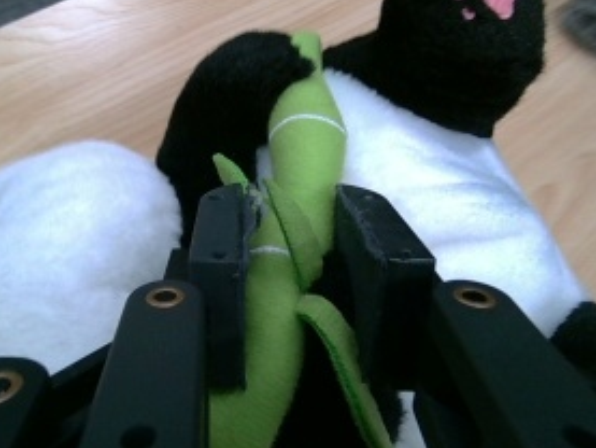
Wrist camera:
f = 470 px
**Question:** Estimate the distance from the camera to pixel 186,294. Reply in plain English.
**Answer:** Depth: 7.2 centimeters.

**Question:** Could you check which is nearer to the camera, pixel 547,95 or pixel 143,98? Reply in plain English.
**Answer:** Pixel 143,98 is closer.

**Question:** Depth check: is pixel 173,67 in front of pixel 569,72 from the camera's point of view? Answer yes or no.
**Answer:** yes

**Question:** Depth to pixel 164,315, please. Reply in plain English.
**Answer:** About 6.7 centimeters from the camera.

**Question:** is pixel 287,186 further away than 5 centimeters from cam
Answer yes or no.
**Answer:** yes

**Question:** How far apart, point to point, are pixel 547,95 and pixel 173,67? Reply in plain English.
**Answer:** Somewhere around 22.0 centimeters.

